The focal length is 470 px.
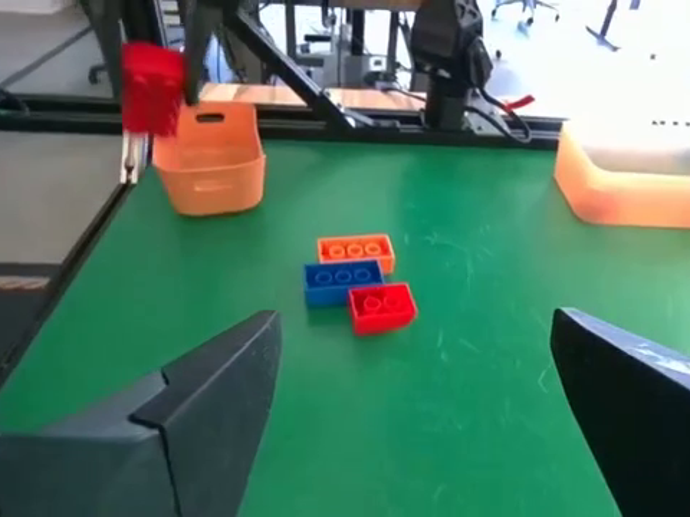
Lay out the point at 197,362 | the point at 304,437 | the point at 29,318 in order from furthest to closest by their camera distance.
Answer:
the point at 29,318 > the point at 304,437 > the point at 197,362

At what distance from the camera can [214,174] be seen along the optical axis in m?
0.445

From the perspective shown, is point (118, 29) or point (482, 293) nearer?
point (118, 29)

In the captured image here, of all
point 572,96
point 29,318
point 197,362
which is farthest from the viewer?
point 572,96

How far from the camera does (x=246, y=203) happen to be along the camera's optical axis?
1.573 ft

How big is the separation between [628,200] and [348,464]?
38.4 cm

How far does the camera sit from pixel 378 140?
0.607 meters

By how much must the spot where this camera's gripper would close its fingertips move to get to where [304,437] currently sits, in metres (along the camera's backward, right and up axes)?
(-0.194, -0.045, -0.096)

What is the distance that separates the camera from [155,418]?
0.063 m

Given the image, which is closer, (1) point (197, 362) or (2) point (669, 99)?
(1) point (197, 362)

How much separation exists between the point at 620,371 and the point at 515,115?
60.7cm

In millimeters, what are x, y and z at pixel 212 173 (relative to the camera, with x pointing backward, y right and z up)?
(-444, -121, 79)

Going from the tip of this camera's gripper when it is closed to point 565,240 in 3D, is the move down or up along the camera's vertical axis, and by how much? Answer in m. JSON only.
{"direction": "up", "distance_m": 0.036}

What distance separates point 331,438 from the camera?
301 mm

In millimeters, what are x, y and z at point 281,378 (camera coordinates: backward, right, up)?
(-336, -44, -84)

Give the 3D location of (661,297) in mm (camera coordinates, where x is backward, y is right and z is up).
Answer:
(-398, 285, -36)

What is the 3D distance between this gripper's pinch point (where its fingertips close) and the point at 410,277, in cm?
31.2

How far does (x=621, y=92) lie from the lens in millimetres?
3046

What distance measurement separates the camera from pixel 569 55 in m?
3.619

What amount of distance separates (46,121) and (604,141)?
682 millimetres

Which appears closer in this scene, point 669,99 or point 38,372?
point 38,372

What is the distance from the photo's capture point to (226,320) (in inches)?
14.85

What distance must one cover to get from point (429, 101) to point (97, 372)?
482mm

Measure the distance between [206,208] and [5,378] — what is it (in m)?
0.210

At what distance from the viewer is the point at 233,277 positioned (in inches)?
16.35

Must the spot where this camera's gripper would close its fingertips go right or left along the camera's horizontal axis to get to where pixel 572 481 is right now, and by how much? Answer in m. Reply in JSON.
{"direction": "right", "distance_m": 0.120}

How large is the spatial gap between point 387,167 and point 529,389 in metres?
0.324
